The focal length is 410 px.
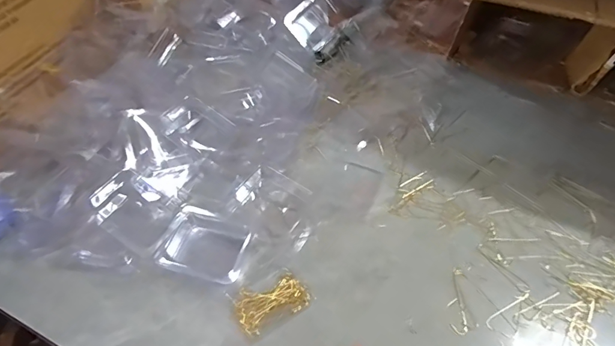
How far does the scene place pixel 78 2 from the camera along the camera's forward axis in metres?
0.570

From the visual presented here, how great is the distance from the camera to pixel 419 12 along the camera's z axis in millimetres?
728

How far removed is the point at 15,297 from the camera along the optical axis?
42.2 centimetres

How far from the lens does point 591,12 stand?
0.393 m

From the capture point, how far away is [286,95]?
574 millimetres

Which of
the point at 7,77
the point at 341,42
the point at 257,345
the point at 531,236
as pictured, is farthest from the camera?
the point at 341,42

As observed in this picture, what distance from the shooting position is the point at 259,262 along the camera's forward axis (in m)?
0.435

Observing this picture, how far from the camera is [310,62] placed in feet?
2.041

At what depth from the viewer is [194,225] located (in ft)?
1.479

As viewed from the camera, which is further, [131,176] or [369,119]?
[369,119]

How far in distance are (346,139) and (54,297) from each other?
0.379m

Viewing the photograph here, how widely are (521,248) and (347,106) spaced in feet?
0.922

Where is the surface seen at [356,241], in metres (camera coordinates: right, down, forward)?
(0.054, 0.075, 0.447)

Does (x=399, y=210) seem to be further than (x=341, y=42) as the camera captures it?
No

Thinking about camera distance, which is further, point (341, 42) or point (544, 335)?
point (341, 42)

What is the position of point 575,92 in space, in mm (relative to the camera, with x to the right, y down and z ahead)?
(393, -118, 597)

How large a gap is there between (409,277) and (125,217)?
0.324 metres

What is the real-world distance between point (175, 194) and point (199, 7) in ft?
0.990

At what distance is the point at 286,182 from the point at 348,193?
0.076 m

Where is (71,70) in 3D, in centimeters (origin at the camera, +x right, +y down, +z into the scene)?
(-34.7, -15.1, 59.9)

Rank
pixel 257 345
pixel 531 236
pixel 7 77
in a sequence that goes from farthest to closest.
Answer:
pixel 7 77
pixel 531 236
pixel 257 345

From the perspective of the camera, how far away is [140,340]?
0.390 meters

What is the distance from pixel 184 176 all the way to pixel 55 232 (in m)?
0.151
